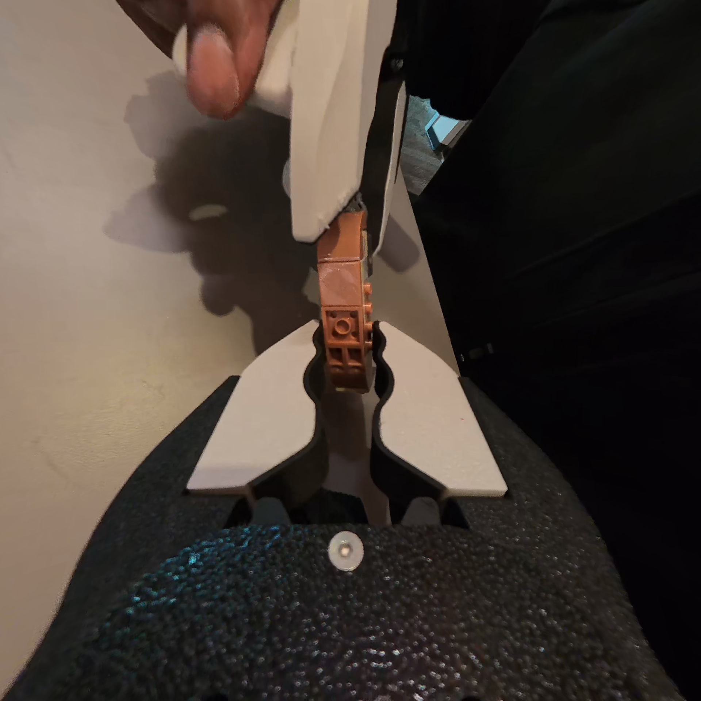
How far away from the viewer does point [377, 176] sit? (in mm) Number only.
136
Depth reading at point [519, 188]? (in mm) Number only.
219
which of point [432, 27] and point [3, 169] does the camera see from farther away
point [432, 27]
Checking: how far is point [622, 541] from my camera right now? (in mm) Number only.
176
